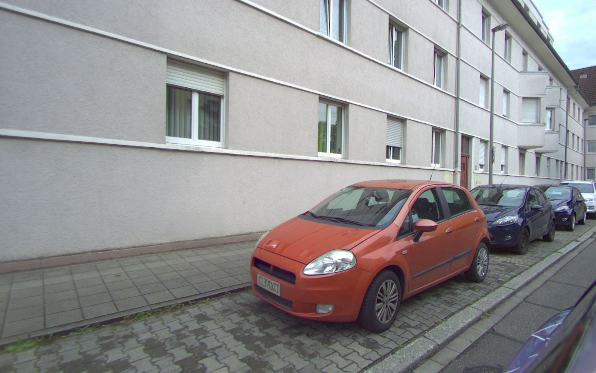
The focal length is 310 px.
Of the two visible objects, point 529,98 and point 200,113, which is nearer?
point 200,113

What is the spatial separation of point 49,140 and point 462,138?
15.3 metres

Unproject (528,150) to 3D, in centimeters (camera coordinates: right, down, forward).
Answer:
(1501, -199, 1976)

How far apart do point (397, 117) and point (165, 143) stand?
772 centimetres

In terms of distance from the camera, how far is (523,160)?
19497 millimetres

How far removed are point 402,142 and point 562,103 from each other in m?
24.7

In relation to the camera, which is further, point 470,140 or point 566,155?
point 566,155

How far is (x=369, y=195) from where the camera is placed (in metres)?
5.07

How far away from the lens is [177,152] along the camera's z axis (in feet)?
18.1

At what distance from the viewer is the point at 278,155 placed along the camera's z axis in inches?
273

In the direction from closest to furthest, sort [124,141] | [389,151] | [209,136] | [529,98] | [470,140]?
[124,141], [209,136], [389,151], [470,140], [529,98]

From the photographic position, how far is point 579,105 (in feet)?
104

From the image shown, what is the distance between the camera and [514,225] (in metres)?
6.40

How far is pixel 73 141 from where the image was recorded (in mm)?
4533

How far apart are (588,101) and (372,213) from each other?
4253cm

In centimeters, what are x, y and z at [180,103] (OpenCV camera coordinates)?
(-227, -153, 617)

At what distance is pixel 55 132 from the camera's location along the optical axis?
4.41m

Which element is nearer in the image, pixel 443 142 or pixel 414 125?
pixel 414 125

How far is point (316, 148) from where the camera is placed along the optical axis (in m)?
7.73

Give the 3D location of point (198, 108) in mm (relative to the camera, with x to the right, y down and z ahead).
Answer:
(-1968, -1467, 6352)

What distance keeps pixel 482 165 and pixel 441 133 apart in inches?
174

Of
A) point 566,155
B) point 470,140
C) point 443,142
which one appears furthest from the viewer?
point 566,155

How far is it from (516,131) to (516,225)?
48.8 ft
